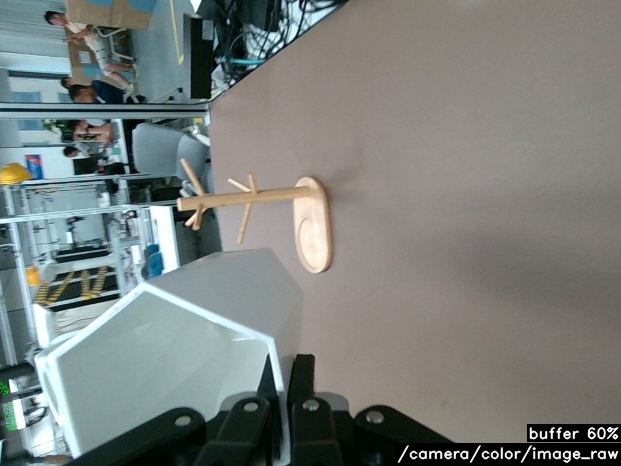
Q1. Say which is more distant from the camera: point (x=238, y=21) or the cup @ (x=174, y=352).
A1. Point (x=238, y=21).

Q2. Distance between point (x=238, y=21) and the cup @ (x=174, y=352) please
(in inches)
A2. 44.5 inches.

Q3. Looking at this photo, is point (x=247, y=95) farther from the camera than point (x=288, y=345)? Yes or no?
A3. Yes.

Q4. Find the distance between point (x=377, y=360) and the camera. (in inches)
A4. 30.3 inches.

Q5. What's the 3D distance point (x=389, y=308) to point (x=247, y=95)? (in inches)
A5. 29.6 inches.

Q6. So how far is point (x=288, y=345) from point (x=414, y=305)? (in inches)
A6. 21.5 inches.

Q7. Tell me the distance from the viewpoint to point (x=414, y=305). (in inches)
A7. 25.6 inches.

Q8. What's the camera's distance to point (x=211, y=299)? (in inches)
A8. 5.4 inches.

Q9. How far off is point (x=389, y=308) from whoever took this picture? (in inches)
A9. 28.0 inches.

